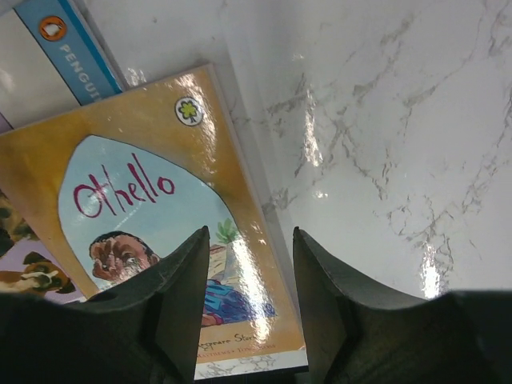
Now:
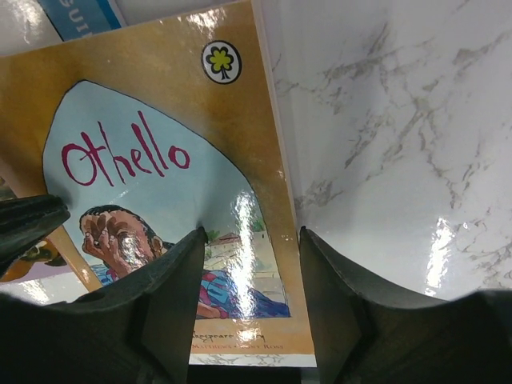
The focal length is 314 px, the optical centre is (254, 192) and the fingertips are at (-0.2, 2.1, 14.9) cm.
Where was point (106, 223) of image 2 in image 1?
[111, 247]
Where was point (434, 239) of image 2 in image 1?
[375, 226]
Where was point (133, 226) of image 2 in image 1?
[134, 247]
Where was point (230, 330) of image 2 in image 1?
[227, 336]
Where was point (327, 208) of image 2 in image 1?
[288, 210]
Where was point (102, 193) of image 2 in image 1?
[107, 222]
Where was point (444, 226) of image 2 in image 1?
[379, 214]
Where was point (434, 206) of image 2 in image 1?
[368, 199]
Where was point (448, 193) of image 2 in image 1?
[375, 187]
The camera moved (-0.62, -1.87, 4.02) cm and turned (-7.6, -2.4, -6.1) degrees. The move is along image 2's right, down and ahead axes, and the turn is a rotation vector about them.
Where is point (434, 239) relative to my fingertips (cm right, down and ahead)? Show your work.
Match in image 1: (375, 226)
Lens distortion: small
With the camera's turn undone = (375, 226) rotated by (7.6, 2.4, 6.1) degrees = (387, 198)
Parallax in x = 387 - 434 = -47 px
Pixels from centre = 387 - 254 = 133 px
Depth = (focal length · move right - pixels from centre · move ahead) / parallax = (314 · (-0.62) - 133 · 4.02) / (-47) = (-194.68 - 534.66) / (-47) = -729.34 / (-47) = 15.5 cm
Right of the camera = (x - centre x) · depth / focal length = (434 - 254) · 15.5 / 314 = 8.9 cm
Down from the camera = (y - centre y) · depth / focal length = (239 - 192) · 15.5 / 314 = 2.3 cm
Offset = (right, down, depth) - fingertips = (8.9, 2.3, 15.5) - (-0.2, 2.1, 14.9) = (9.1, 0.2, 0.6) cm
Would the fingertips close on that exact spot? no
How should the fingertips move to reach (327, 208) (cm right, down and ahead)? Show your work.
Match in image 1: (288, 210)
Lens distortion: small
With the camera's turn undone = (288, 210) rotated by (7.6, 2.4, 6.1) degrees = (301, 173)
Parallax in y = 173 - 208 = -35 px
Pixels from centre = 173 - 192 = -19 px
Depth = (focal length · move down - pixels from centre · move ahead) / parallax = (314 · (-1.87) - (-19) · 4.02) / (-35) = (-587.18 - (-76.38)) / (-35) = -510.8 / (-35) = 14.6 cm
Right of the camera = (x - centre x) · depth / focal length = (327 - 254) · 14.6 / 314 = 3.4 cm
Down from the camera = (y - centre y) · depth / focal length = (208 - 192) · 14.6 / 314 = 0.7 cm
Offset = (right, down, depth) - fingertips = (3.4, 0.7, 14.6) - (-0.2, 2.1, 14.9) = (3.6, -1.4, -0.3) cm
Would the fingertips close on that exact spot? maybe
